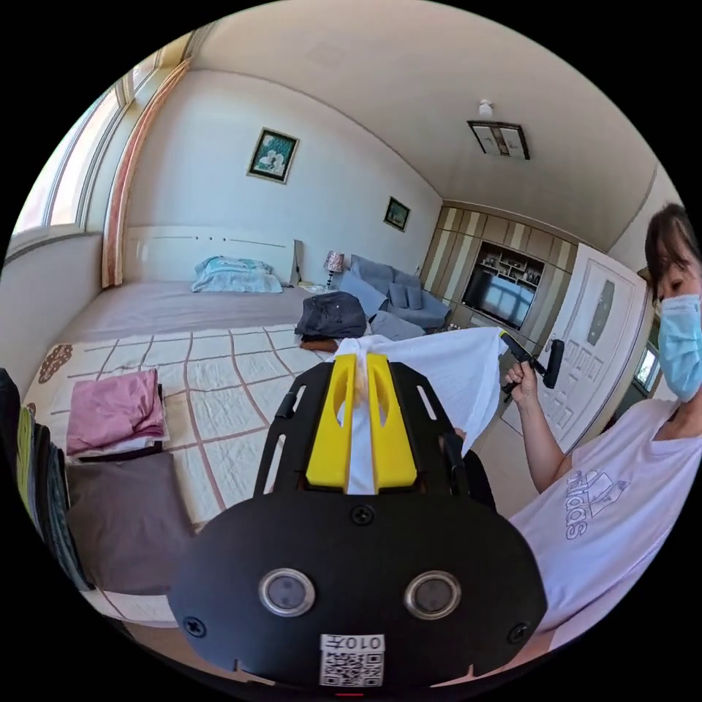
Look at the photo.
Input: How much distance separates the camera from the point at (492,297)?
Options: 3.25 metres | 1.61 metres
Output: 3.25 metres
Input: For this image, is the point at (208,319) less than 2 metres away from the camera?
Options: Yes | No
Output: Yes
Input: what depth is the point at (451,228) at
Options: 6.60 metres | 24.92 metres | 3.40 metres | 12.83 metres
Output: 3.40 metres
Input: I'm trying to figure out if the point at (276,238) or the point at (346,224) is closer to the camera. Which?
Options: the point at (276,238) | the point at (346,224)
Output: the point at (276,238)
Input: How far from the point at (387,323) is the point at (492,297)?
Options: 3.39 metres | 1.60 metres
Output: 3.39 metres
Input: Which of these is closer to the viewer: the point at (387,323) or the point at (397,281)?
Options: the point at (397,281) | the point at (387,323)
Output: the point at (387,323)
